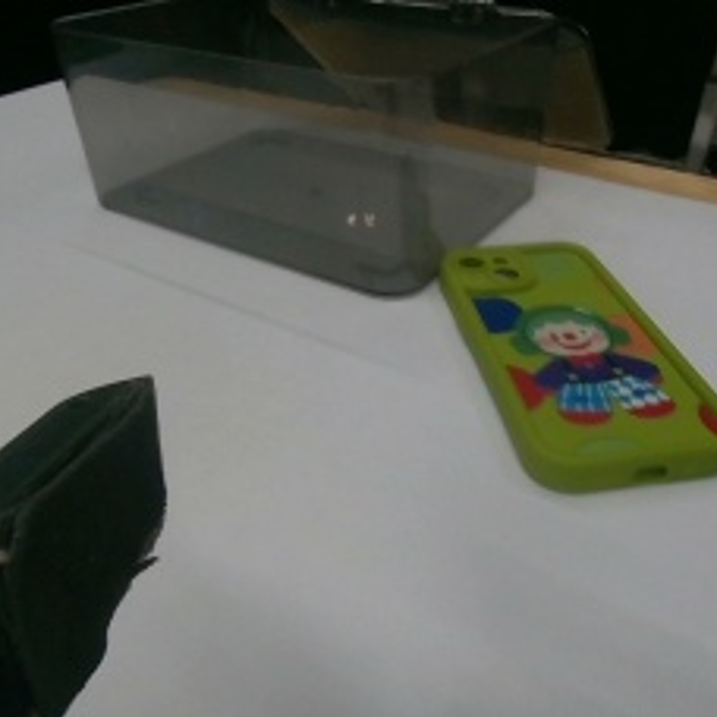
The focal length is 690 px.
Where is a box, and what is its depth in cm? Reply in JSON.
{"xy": [306, 130], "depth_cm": 28.9}
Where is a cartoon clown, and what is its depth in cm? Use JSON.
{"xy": [592, 378], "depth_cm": 25.4}
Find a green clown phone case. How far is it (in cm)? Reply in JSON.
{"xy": [617, 416], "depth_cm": 23.8}
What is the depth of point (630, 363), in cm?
26.2
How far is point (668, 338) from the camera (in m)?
0.27
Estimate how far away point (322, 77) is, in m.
0.27
